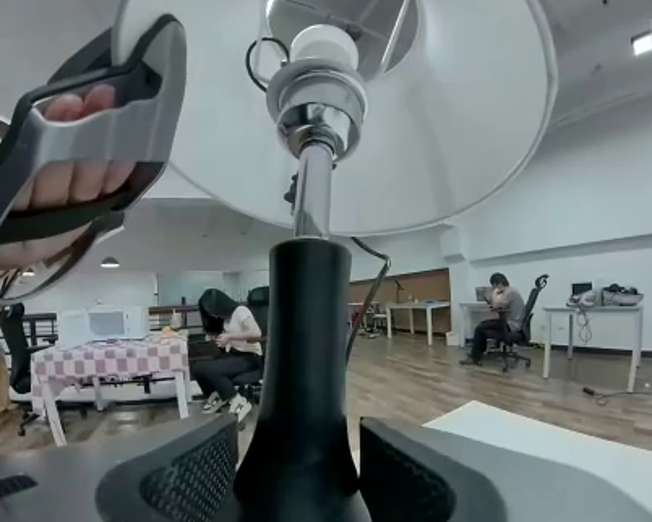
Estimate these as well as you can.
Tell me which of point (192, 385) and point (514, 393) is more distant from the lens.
Point (192, 385).
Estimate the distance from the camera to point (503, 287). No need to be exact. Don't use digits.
Two hundred seventy-eight centimetres.
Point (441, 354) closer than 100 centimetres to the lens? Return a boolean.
False
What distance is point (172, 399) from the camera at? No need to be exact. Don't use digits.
One hundred ninety-two centimetres.
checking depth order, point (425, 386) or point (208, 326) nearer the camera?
Point (208, 326).
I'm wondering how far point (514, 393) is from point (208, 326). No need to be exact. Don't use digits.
Two hundred eighty-one centimetres.
